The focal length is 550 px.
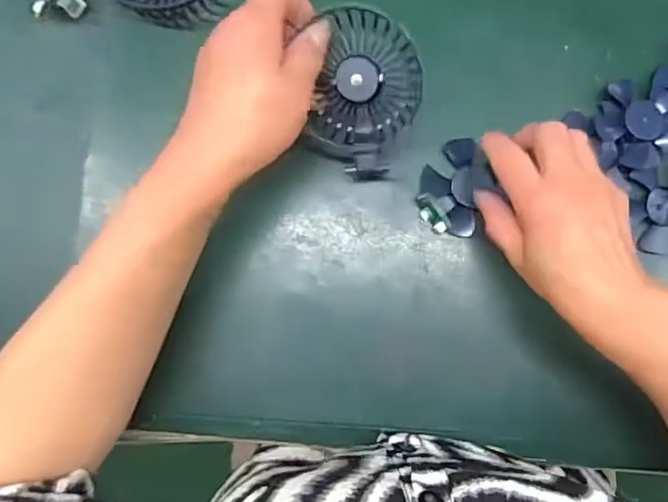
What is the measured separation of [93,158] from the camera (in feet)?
1.423

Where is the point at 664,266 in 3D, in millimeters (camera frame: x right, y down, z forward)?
(262, 12, 387)

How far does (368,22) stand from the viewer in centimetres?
36.6

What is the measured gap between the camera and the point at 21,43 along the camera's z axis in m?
0.426

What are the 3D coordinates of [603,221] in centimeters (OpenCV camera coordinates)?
(15.9, -1.8, 29.5)

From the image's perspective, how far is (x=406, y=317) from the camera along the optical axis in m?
0.405

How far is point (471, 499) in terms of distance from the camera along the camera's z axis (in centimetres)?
27.5

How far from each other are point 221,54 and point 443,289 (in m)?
0.214

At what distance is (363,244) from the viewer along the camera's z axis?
1.330 ft

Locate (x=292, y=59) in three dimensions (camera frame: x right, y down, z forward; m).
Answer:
(-0.020, -0.112, 0.333)

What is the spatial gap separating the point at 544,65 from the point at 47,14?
34.7 cm

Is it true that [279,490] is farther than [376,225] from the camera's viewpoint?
No

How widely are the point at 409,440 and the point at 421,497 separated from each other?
0.278 feet

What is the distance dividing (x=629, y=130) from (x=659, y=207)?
6.8cm

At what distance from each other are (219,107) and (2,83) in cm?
19.7

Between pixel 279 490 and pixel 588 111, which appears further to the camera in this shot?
pixel 588 111

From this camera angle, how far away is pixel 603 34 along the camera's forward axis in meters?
0.390

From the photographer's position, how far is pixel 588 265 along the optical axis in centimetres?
29.2

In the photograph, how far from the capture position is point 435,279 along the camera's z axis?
40.2cm

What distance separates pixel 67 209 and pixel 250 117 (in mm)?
187
